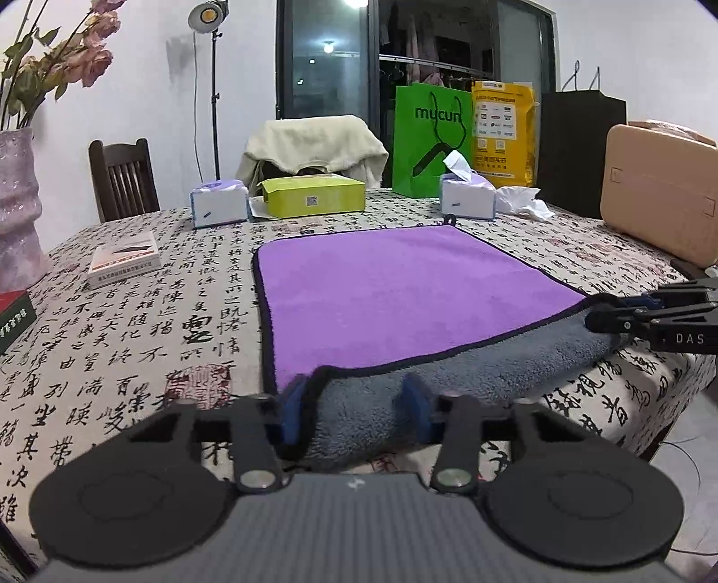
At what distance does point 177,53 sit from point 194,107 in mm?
367

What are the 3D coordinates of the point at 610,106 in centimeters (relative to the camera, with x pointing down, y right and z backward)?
(-45.3, 59.6, -51.4)

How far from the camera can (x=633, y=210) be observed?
1.601 feet

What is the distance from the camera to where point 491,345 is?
199 millimetres

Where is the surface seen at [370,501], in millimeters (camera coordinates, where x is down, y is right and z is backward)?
(37, 3, -53)

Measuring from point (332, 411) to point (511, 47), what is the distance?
310.2 centimetres

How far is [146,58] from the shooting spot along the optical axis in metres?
0.944

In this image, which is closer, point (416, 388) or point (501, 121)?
point (416, 388)

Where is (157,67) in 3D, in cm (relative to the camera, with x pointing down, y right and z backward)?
(-110.4, -95.0, -109.1)

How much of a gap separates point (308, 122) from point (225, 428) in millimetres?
1571

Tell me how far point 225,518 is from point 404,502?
32 mm

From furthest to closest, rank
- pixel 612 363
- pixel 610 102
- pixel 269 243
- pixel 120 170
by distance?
pixel 120 170
pixel 610 102
pixel 269 243
pixel 612 363

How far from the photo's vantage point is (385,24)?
2.598 metres

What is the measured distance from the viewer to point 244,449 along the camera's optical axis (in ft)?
0.224

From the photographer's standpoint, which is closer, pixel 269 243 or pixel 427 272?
pixel 427 272

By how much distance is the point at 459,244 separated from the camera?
15.74 inches

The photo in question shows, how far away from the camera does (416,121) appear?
2.182 ft

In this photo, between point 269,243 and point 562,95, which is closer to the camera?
point 269,243

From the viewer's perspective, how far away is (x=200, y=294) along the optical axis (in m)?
0.292

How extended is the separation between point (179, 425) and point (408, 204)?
0.659 m

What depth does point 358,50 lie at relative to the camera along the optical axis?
183.4cm

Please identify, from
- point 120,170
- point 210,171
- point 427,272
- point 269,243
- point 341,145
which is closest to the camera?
point 427,272

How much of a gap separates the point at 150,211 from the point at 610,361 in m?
1.356
